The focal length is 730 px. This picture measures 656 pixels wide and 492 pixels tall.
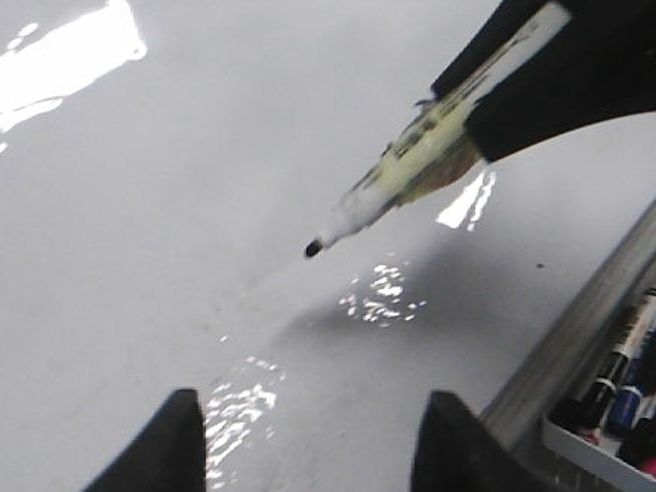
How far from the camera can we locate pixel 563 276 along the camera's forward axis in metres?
0.38

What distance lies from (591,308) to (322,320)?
151mm

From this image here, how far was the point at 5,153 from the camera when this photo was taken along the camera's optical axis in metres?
0.27

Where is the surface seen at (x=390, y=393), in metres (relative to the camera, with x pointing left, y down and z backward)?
(-0.026, 0.062, -0.309)

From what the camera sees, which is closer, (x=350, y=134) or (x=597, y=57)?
(x=597, y=57)

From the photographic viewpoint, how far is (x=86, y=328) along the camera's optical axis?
0.26 metres

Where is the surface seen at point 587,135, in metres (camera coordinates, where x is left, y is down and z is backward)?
(-0.149, -0.063, -0.424)

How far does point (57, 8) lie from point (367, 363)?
19.6cm

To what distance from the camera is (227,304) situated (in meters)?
0.29

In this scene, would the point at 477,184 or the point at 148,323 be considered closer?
the point at 148,323

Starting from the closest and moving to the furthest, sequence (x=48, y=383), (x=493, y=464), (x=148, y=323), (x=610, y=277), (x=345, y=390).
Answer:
(x=493, y=464) < (x=48, y=383) < (x=148, y=323) < (x=345, y=390) < (x=610, y=277)

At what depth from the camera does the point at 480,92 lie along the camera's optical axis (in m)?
0.24

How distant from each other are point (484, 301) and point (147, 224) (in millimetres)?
162

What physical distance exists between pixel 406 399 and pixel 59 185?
0.541ft

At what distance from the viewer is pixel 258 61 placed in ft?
1.10

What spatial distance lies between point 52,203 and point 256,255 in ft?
0.27

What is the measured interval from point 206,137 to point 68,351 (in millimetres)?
107

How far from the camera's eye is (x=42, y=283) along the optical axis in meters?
0.26

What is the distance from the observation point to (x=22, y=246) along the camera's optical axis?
10.30 inches

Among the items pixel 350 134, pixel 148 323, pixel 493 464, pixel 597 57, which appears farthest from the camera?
pixel 350 134

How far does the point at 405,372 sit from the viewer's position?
31.6 cm

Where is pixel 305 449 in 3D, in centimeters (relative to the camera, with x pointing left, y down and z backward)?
(0.9, 7.9, -28.4)

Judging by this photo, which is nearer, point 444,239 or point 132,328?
point 132,328
